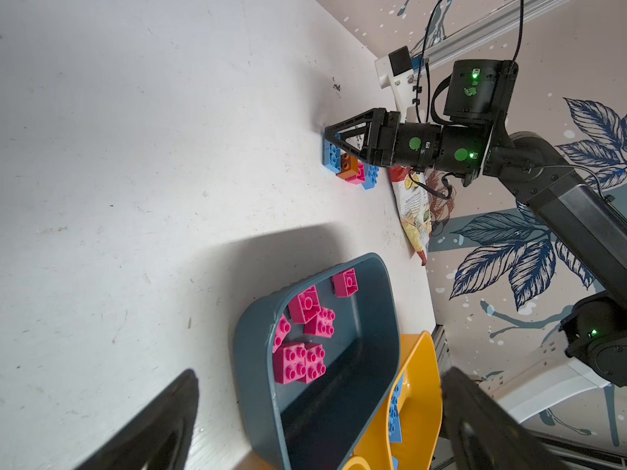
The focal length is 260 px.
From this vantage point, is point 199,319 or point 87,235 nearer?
point 87,235

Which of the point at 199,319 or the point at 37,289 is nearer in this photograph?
the point at 37,289

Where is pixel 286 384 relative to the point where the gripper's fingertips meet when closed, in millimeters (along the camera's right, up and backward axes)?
(-29, -92, -176)

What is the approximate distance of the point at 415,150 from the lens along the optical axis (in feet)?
1.144

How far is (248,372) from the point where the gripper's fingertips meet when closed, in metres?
0.149

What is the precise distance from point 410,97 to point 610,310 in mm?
355

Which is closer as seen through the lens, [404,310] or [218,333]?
[218,333]

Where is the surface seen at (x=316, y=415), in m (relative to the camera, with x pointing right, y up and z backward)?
(0.004, -0.193, -0.307)

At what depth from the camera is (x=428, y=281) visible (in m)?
0.815

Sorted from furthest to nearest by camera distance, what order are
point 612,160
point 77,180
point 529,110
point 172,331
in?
point 529,110 → point 612,160 → point 172,331 → point 77,180

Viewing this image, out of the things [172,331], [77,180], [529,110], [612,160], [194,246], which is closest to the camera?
[77,180]

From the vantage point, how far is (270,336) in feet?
0.658

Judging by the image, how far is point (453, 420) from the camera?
8.7cm

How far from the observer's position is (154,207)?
213 mm

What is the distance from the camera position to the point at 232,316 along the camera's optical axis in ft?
0.830

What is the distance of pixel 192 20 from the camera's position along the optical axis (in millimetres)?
261

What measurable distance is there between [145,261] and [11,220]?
0.071m

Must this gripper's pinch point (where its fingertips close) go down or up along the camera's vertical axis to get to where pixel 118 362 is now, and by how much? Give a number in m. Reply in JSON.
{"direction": "down", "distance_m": 0.031}

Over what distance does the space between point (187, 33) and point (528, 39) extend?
747mm

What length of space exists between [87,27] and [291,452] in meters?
0.374

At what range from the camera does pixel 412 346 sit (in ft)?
1.427

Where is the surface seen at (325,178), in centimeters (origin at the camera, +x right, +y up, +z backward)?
(1.9, 8.3, -40.9)

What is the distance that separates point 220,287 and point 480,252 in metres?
0.717

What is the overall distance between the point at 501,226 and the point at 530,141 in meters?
0.451

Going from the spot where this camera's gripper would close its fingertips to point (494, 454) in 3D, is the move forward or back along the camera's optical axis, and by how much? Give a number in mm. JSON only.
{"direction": "back", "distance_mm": 27}

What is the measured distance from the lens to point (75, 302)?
0.557 ft

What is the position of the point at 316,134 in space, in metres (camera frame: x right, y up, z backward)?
(0.006, 0.146, -0.405)
